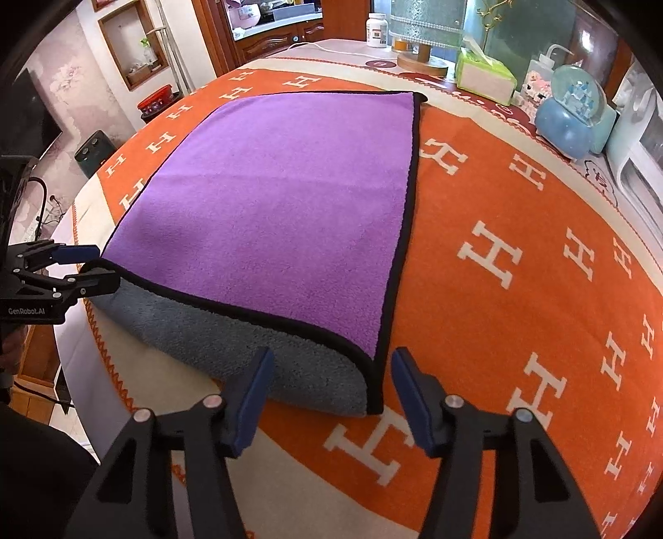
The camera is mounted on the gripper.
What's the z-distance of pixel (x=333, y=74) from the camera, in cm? 31.2 centimetres
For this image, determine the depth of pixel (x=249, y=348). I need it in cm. 13.2 centimetres
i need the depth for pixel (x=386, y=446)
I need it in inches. 4.7 inches
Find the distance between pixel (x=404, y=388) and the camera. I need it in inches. 3.8 inches
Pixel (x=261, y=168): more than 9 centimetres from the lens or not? Yep
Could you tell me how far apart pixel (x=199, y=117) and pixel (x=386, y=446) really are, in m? 0.454 metres
